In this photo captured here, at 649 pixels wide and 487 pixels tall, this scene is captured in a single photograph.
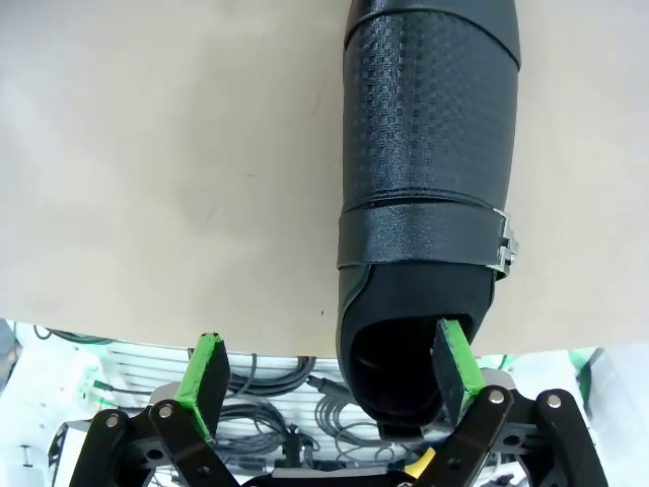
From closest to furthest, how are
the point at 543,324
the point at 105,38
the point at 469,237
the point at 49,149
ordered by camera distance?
the point at 469,237, the point at 105,38, the point at 49,149, the point at 543,324

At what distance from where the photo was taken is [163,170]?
0.656ft

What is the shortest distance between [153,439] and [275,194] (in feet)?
0.498

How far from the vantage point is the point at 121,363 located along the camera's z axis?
1.777 ft

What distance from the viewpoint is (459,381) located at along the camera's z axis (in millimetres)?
101

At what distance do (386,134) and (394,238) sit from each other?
0.128 feet

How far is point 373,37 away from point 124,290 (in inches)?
9.65

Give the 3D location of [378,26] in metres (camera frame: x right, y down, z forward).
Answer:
(0.020, -0.087, 0.123)

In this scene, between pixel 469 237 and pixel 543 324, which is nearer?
pixel 469 237

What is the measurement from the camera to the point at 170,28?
15.3 centimetres

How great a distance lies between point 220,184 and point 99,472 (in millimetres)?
168

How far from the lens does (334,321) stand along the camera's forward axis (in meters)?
0.270

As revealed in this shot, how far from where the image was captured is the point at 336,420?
24.12 inches

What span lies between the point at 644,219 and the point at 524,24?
18.6 centimetres

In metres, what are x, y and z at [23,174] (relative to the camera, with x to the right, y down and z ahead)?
(-0.217, -0.056, 0.195)

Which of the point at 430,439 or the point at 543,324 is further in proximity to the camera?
the point at 430,439

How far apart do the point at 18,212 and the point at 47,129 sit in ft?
0.275

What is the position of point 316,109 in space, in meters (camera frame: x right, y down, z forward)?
(-0.005, -0.074, 0.181)

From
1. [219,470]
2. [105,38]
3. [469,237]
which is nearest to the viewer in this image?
[219,470]

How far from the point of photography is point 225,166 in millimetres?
199

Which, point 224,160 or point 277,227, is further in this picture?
point 277,227

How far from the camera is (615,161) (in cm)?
18.8

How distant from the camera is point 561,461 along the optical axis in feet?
0.216
